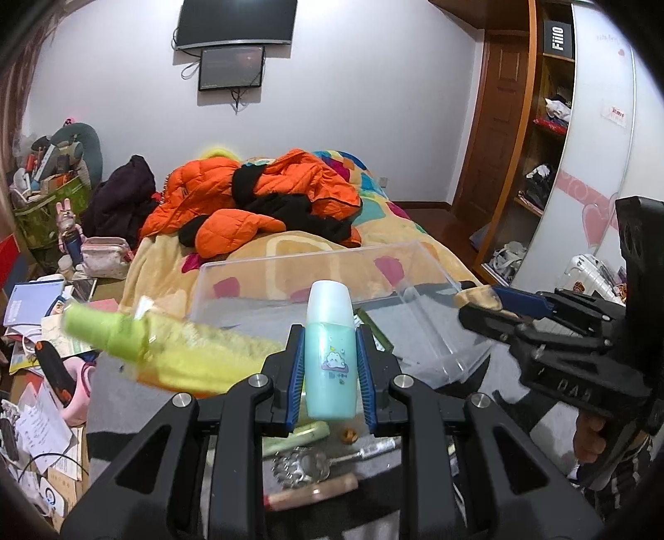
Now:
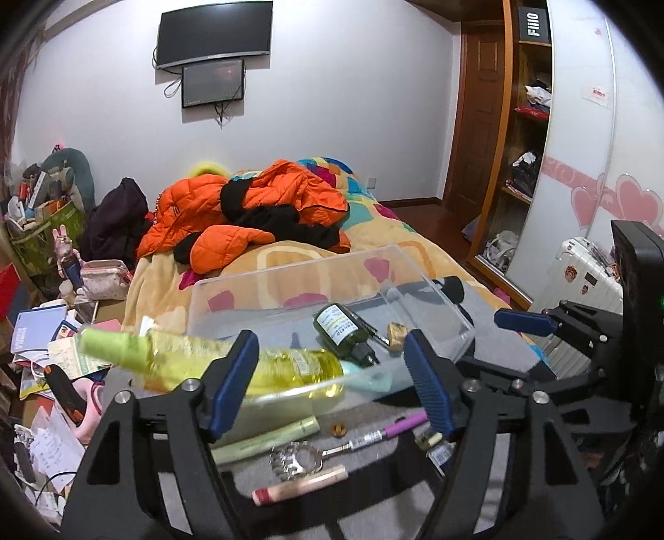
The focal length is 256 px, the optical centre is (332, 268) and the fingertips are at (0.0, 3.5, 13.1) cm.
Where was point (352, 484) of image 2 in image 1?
[361, 494]
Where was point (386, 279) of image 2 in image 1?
[403, 278]
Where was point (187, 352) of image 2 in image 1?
[191, 342]
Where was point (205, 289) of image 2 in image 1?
[211, 273]
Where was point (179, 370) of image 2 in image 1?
[177, 362]
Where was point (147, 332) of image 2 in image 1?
[145, 315]
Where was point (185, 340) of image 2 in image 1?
[189, 327]
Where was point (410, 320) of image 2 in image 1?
[427, 322]
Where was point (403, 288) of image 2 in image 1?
[421, 289]
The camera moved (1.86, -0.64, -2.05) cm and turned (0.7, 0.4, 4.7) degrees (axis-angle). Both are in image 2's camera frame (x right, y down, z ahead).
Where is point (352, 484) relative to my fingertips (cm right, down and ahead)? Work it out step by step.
Match in image 1: (361, 494)
Lens distortion: too large to triangulate
Depth ~ 16.1 cm
Right of the camera ~ 1.8 cm
Down from the camera ~ 18.6 cm
From the fingertips = (right, down, depth) - fingertips = (1.8, 18.6, 16.1) - (0.0, 3.5, 13.1) = (1.8, 15.1, 3.0) cm
Between the fingers? no
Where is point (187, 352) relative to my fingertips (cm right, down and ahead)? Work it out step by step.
Match in image 1: (191, 342)
Lens distortion: too large to triangulate
Depth ~ 13.6 cm
Right of the camera ~ -9.1 cm
Down from the camera ~ 5.3 cm
From the fingertips = (right, down, depth) - fingertips = (-9.1, 5.3, 13.6) - (0.0, 3.5, 13.1) = (-9.1, 1.8, 0.5) cm
Between the fingers? no
